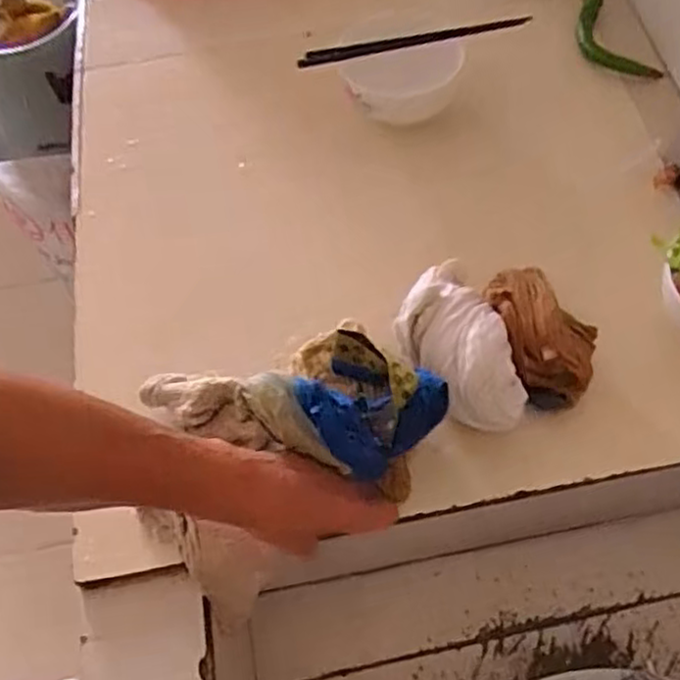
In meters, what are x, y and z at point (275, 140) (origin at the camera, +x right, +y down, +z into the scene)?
(-0.065, -0.209, 0.784)

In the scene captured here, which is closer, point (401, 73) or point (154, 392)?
point (154, 392)

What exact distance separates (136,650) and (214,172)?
48.4cm

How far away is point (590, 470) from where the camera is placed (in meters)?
0.56

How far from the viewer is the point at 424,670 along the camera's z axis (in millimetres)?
627

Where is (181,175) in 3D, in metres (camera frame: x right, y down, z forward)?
(-0.166, -0.173, 0.799)

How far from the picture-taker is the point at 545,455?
1.885ft

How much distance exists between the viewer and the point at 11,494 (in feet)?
1.24

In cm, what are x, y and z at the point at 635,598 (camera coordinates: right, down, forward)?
(27.5, 24.0, 62.5)

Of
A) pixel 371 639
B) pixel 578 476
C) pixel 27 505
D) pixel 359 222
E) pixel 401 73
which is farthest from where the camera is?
pixel 359 222

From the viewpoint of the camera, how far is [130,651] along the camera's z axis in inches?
21.66

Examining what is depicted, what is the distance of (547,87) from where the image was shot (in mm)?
761

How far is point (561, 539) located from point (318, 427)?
30.0cm

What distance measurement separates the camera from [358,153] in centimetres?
78.5

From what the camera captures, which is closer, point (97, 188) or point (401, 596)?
point (401, 596)

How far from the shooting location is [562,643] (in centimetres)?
62.0

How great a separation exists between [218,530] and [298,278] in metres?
0.38

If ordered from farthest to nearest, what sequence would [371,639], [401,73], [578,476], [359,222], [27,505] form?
1. [359,222]
2. [401,73]
3. [371,639]
4. [578,476]
5. [27,505]

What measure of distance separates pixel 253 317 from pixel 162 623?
40.0cm

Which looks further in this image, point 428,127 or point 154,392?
point 428,127

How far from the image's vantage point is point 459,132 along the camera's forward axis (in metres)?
0.77

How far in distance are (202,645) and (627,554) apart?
391 mm

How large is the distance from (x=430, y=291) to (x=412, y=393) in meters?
0.11
